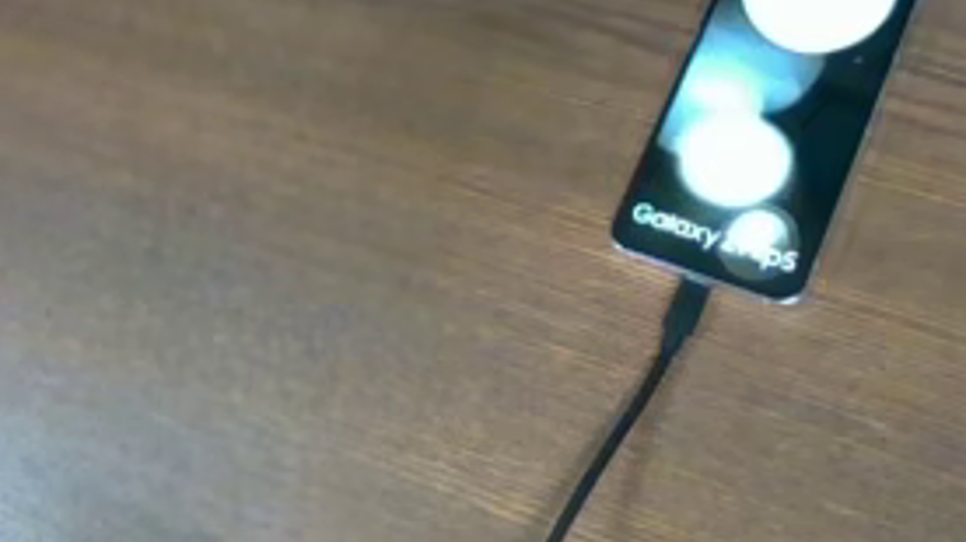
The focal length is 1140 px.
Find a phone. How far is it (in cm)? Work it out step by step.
Location: (726, 211)
Opposite edges: (698, 39), (873, 109)
Size in pixels = √((873 − 698)² + (109 − 39)²) = 188 px
Physical size ≈ 7.0 cm
Depth = focal length × physical size / size in pixels = 1140 × 7.0 / 188 = 42.4 cm
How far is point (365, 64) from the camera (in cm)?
44.6
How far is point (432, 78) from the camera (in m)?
0.44
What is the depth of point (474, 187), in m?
0.42
